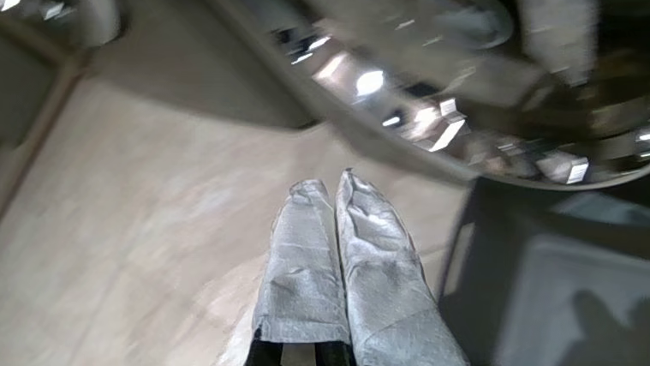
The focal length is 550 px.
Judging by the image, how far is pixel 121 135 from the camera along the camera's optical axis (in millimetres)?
1375

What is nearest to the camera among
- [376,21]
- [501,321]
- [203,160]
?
[376,21]

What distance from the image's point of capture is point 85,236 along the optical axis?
4.236ft

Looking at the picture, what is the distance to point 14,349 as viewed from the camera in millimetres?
1255

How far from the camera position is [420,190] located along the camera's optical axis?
0.939 metres

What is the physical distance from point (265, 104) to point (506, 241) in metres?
0.519

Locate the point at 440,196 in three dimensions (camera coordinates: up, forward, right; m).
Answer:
(-0.024, 0.918, 0.185)

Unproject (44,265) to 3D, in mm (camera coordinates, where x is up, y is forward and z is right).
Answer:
(-206, 1323, -704)

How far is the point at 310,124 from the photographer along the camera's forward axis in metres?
1.081

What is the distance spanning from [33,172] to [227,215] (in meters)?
0.726

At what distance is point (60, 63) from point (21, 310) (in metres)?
0.641

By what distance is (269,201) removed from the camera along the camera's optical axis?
3.523ft

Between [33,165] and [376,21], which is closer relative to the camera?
[376,21]

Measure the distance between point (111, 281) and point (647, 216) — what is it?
1.017m

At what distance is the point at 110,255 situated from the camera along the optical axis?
1227mm

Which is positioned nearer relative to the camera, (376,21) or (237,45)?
(376,21)

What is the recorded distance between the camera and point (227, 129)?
1207 millimetres

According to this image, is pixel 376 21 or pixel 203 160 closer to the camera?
pixel 376 21

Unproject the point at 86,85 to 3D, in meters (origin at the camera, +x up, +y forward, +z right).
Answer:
(0.269, 1.503, -0.661)

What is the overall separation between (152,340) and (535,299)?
2.363 feet

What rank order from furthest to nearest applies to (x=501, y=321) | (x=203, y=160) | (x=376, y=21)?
(x=203, y=160) > (x=501, y=321) > (x=376, y=21)

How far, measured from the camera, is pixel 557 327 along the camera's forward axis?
30.69 inches

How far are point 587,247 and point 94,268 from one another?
3.297ft
